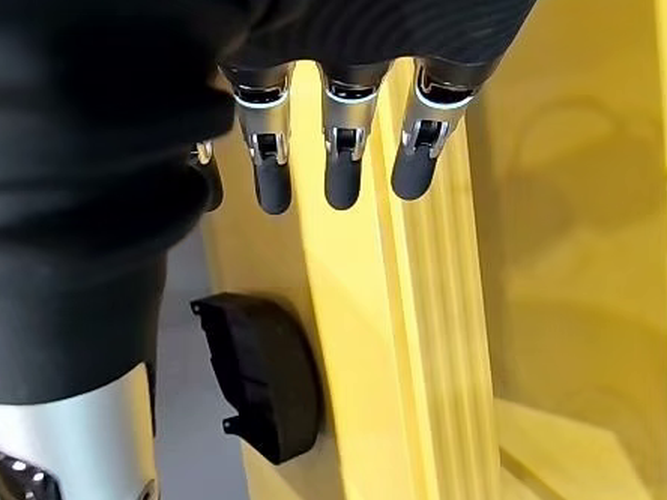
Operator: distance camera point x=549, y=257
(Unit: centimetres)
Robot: about 53.8 cm
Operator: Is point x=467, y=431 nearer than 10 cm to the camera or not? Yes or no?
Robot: no
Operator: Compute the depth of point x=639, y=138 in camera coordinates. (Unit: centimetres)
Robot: about 43.8 cm
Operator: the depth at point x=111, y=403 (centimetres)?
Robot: about 6.7 cm
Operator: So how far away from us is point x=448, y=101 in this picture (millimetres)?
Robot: about 122 mm
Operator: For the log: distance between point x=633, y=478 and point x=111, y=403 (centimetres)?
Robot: about 58.0 cm
